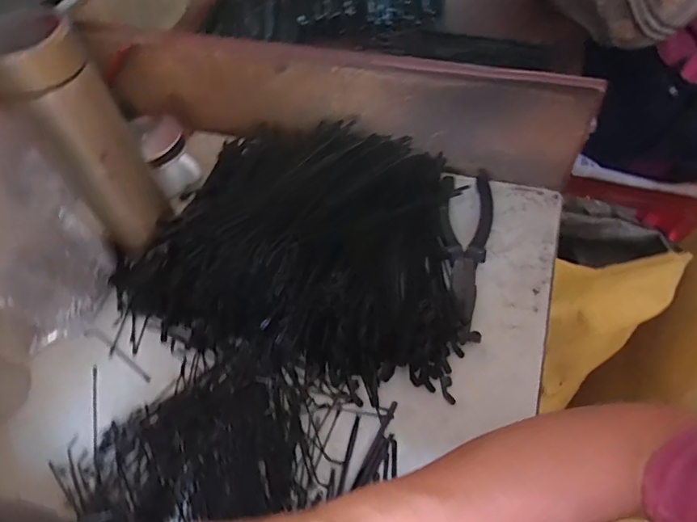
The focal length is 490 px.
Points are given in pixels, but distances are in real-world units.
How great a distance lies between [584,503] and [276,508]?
0.198 metres

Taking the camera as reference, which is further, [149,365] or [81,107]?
[149,365]

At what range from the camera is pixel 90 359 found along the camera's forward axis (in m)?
0.429

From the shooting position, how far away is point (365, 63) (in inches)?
18.73

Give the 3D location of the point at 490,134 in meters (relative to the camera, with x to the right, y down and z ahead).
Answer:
(0.140, -0.125, 0.483)

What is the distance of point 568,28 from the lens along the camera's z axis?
611 mm

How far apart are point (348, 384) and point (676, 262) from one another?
0.476 meters

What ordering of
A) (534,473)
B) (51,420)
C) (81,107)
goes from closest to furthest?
1. (534,473)
2. (81,107)
3. (51,420)

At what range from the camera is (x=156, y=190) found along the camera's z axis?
1.493ft

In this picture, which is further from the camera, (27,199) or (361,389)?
(27,199)

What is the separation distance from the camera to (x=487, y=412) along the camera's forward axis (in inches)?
14.34

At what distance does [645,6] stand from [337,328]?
0.553 meters

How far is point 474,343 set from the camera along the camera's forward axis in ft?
1.303

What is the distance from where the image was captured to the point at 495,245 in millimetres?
456

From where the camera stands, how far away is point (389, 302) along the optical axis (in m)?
0.414

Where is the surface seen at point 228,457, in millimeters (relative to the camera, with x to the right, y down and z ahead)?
(-89, 146, 362)

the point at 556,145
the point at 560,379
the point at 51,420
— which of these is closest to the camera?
the point at 51,420

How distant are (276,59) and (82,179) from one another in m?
0.213

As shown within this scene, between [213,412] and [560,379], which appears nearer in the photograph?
[213,412]

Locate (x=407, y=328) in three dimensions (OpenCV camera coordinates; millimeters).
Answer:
(48, 55, 399)

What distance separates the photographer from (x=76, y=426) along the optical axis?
394mm

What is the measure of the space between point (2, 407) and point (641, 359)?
77.7 centimetres

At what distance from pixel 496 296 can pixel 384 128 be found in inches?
8.22
